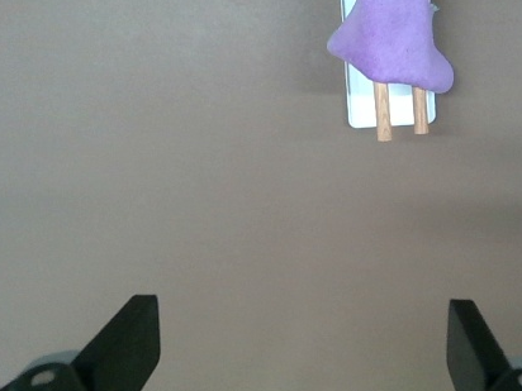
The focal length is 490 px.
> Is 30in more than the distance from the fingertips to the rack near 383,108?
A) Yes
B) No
A) Yes
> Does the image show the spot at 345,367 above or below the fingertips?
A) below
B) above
A) below
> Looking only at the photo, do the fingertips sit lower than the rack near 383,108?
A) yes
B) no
A) yes
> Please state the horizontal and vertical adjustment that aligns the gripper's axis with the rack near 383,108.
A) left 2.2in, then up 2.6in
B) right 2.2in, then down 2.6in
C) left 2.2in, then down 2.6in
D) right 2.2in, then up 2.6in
D) right 2.2in, then up 2.6in
